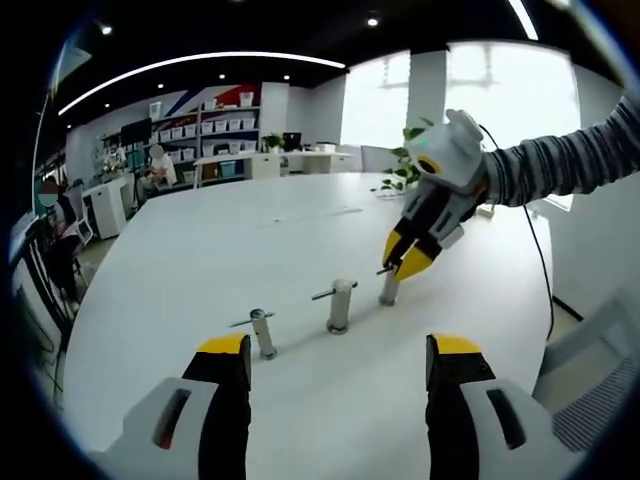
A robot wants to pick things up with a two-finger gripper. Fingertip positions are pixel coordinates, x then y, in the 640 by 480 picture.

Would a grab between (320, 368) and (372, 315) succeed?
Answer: No

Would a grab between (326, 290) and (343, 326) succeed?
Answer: Yes

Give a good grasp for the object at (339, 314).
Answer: [[297, 307], [370, 300]]

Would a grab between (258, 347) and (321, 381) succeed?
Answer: No

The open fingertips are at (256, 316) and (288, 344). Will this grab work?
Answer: Yes

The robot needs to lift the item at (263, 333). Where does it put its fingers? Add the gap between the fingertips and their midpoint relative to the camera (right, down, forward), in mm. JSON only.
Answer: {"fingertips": [[238, 321], [292, 348]], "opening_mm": 64, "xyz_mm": [-67, 84, 179]}

